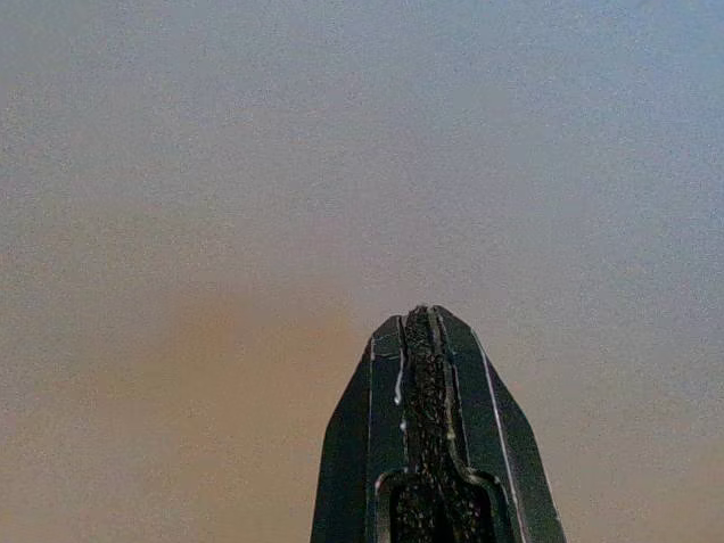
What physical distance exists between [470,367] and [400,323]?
0.018 m

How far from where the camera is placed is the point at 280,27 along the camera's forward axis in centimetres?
11.6

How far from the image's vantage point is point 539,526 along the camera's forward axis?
0.195 ft

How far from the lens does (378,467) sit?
0.213 feet

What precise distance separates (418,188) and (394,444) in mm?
92

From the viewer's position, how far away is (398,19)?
0.377 feet

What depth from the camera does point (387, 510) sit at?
6.1 cm

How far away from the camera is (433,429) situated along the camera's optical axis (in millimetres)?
68

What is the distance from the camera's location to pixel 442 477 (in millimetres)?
64

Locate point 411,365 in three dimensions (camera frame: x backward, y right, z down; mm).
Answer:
(-80, 8, 16)

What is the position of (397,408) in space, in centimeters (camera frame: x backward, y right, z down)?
(-7.3, 0.6, 2.1)

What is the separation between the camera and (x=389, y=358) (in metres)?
0.082

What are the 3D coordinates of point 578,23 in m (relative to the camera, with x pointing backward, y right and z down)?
(-0.115, 0.054, -0.062)

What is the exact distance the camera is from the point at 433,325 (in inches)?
3.46
